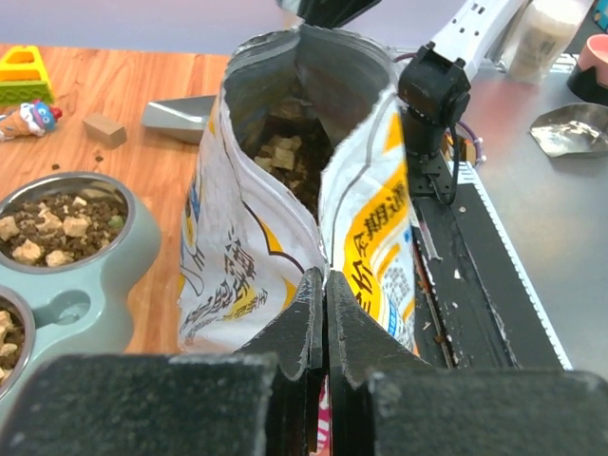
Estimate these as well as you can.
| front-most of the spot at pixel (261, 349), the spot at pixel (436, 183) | the spot at pixel (261, 349) |
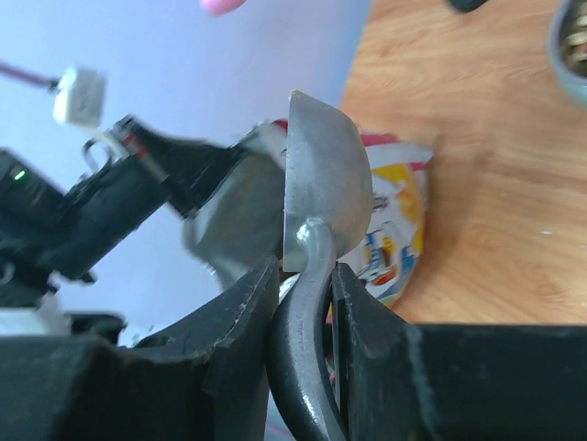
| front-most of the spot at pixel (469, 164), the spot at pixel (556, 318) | the spot at pixel (556, 318) |
